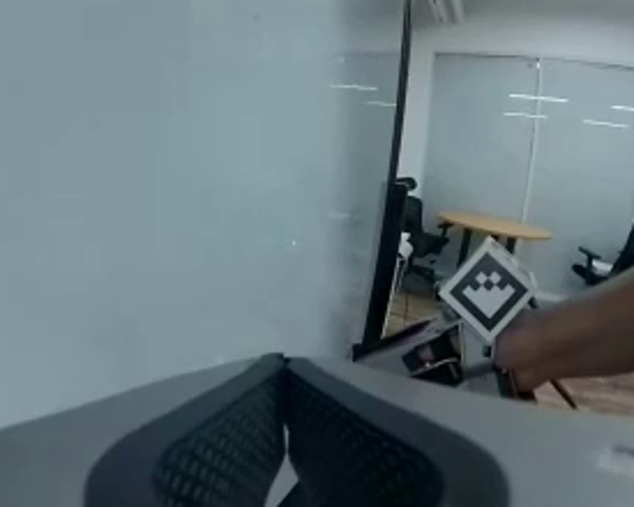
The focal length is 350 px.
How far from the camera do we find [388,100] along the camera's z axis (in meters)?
0.321

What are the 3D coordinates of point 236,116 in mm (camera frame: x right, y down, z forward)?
(-33, -57, 135)

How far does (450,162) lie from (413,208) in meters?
0.919

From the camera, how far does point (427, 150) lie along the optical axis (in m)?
3.436

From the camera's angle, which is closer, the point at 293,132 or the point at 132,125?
the point at 132,125

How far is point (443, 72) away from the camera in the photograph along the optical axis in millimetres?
3186

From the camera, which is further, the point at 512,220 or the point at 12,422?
the point at 512,220

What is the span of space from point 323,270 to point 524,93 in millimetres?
3702

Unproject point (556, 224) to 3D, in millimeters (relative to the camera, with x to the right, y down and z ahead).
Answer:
(2352, -206, 3135)

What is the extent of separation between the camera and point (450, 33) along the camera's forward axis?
3045 millimetres

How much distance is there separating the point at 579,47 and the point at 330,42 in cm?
393.1

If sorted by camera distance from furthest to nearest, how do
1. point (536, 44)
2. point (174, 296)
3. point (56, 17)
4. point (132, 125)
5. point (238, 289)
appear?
point (536, 44) → point (238, 289) → point (174, 296) → point (132, 125) → point (56, 17)

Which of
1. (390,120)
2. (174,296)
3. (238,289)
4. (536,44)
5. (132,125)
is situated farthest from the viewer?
(536,44)

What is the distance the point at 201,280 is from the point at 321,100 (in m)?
0.131

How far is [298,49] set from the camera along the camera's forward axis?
0.534 ft

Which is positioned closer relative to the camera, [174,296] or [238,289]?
[174,296]

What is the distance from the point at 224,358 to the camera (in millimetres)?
175

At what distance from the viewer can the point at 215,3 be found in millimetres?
106

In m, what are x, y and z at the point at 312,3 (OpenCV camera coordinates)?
(0.001, -0.138, 0.163)

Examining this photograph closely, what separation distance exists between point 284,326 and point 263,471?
0.420 ft

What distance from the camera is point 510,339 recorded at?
0.313 meters

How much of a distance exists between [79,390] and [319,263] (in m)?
0.179

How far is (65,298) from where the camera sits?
89mm
